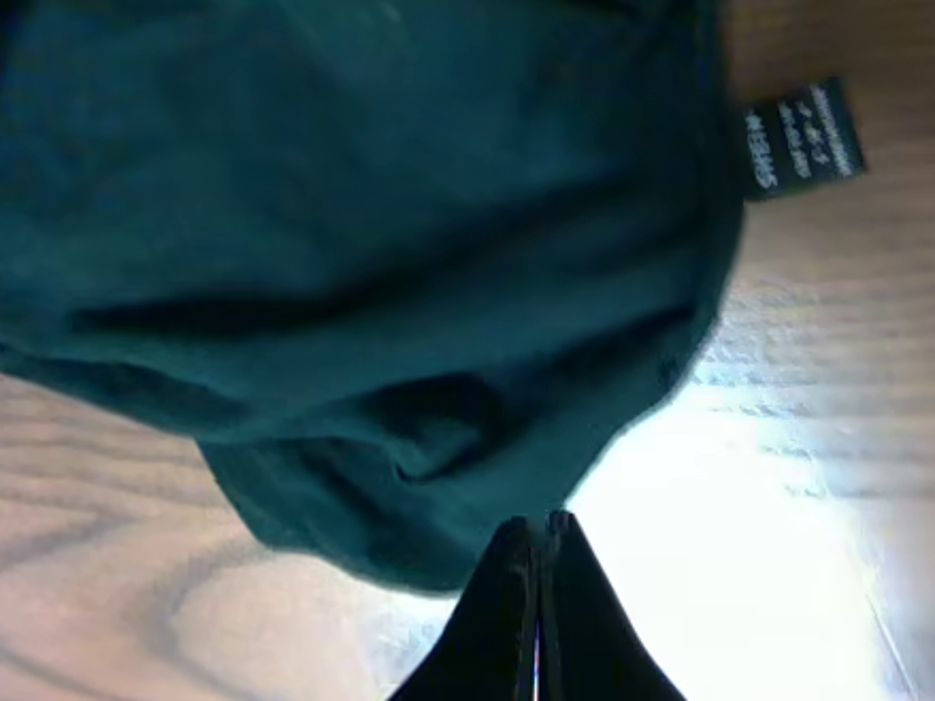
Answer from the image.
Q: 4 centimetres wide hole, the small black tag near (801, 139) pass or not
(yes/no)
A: yes
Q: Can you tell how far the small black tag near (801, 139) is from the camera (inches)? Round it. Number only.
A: 6
